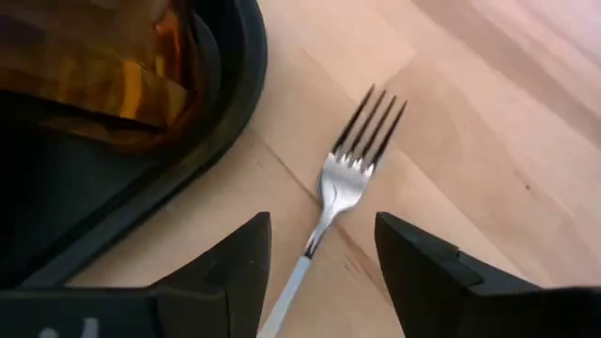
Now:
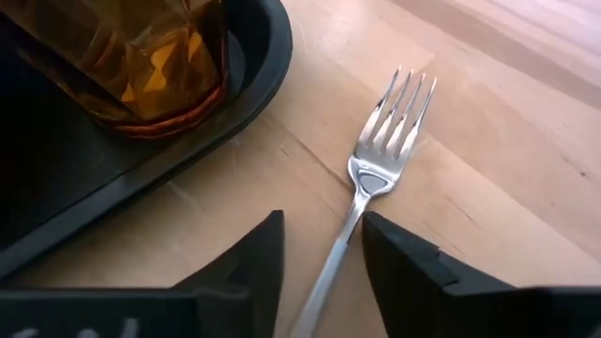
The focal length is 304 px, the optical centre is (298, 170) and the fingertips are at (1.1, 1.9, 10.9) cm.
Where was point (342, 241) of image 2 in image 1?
[306, 256]
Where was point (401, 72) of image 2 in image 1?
[376, 90]
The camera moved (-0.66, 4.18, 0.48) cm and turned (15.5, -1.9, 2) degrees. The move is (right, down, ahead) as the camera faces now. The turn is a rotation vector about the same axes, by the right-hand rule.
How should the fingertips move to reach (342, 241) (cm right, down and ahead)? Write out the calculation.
Match in image 1: (306, 256)
Lens distortion: small
With the camera's turn undone = (306, 256) rotated by (-15.5, 1.9, -2) degrees = (323, 354)
Parallax in y = 354 - 241 = 113 px
Pixels from centre = 354 - 170 = 184 px
Depth = (focal length × move down - pixels from centre × move ahead) / parallax = (304 × 4.18 - 184 × 0.48) / 113 = (1270.72 - 88.32) / 113 = 1182.4 / 113 = 10.5 cm
Right of the camera = (x - centre x) × depth / focal length = (342 - 298) × 10.5 / 304 = 1.5 cm
Down from the camera = (y - centre y) × depth / focal length = (241 - 170) × 10.5 / 304 = 2.5 cm
From the fingertips = (right, down, depth) - fingertips = (1.5, 2.5, 10.5) - (1.1, 1.9, 10.9) = (0.4, 0.6, -0.4) cm
Between the fingers? yes
